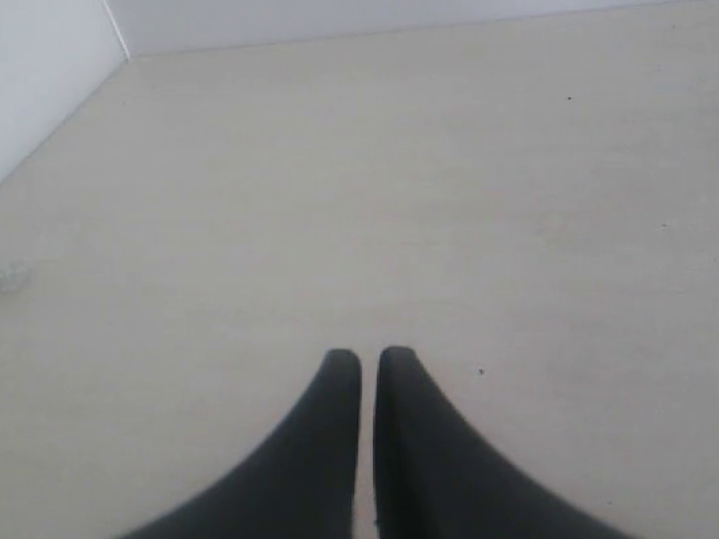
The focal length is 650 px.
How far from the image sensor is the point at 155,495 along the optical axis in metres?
0.294

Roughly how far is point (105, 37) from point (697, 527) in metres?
0.692

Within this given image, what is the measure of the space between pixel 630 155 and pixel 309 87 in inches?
11.60

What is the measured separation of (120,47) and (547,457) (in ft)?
2.113

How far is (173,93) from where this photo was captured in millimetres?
638

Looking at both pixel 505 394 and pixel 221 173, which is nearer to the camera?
pixel 505 394

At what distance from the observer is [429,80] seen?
1.791 ft

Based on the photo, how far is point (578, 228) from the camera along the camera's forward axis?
1.199 feet

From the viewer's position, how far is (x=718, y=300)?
1.008 ft

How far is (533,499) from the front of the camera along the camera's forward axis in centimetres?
7.3

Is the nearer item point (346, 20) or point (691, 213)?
point (691, 213)

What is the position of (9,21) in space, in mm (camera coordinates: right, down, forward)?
(-307, -218, 582)

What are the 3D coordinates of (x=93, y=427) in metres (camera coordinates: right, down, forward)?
(-0.131, 0.078, 0.332)

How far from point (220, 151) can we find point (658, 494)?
1.318 ft

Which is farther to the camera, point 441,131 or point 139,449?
point 441,131

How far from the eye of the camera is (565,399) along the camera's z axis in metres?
0.285

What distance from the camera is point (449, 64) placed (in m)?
0.563

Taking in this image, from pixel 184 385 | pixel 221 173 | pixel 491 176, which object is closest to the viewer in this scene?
pixel 184 385

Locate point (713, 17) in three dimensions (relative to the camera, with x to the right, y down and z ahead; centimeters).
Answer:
(28.7, -20.4, 52.4)

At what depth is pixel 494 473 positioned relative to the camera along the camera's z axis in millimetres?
79

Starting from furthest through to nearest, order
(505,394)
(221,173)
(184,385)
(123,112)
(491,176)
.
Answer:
1. (123,112)
2. (221,173)
3. (491,176)
4. (184,385)
5. (505,394)

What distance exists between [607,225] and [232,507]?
331 mm

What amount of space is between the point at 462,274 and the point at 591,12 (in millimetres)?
358
